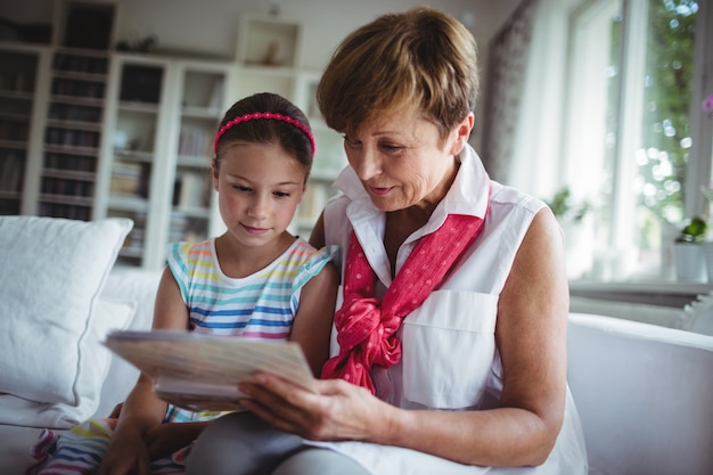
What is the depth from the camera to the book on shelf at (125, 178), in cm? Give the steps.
Edges: (127, 162), (127, 195)
True size parallel to the image plane ≈ 28.4 cm
Apparent size = 195 - 162 = 33 px
Focal length ≈ 640 px
Distance from the camera = focal length * true size / apparent size = 640 * 28.4 / 33 = 550.8 cm
